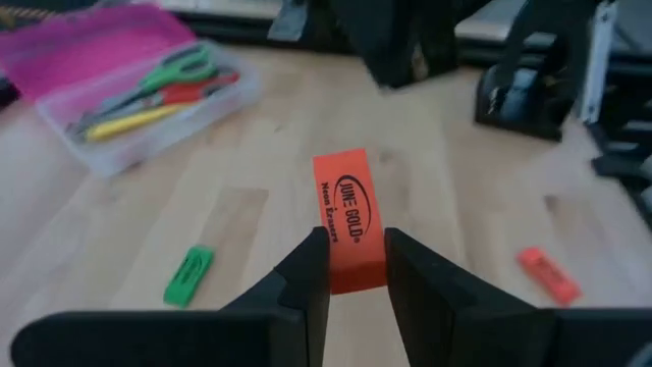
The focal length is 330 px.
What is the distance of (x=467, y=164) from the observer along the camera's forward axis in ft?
1.20

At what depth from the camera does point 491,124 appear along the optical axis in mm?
409

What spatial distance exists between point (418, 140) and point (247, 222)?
219mm

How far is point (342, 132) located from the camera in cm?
39.6

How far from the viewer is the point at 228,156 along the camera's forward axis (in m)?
0.36

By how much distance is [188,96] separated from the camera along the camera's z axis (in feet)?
1.29

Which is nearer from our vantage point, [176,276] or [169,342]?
[169,342]

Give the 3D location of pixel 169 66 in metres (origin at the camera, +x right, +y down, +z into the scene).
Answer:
(-0.198, -0.149, 0.408)

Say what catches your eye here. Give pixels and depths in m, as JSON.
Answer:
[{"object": "orange eraser", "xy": [347, 218], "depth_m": 0.110}, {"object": "yellow pen", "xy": [121, 121], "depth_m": 0.372}]

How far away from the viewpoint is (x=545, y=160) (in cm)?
37.7

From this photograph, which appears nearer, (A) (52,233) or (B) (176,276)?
(B) (176,276)

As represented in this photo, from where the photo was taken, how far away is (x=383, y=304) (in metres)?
0.26

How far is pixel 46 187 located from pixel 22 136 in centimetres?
9.9

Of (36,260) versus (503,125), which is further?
(503,125)

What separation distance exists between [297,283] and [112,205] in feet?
1.03

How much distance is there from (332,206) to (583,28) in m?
0.44

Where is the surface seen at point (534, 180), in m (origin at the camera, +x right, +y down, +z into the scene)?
(0.222, -0.006, 0.354)

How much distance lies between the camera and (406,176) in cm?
35.1
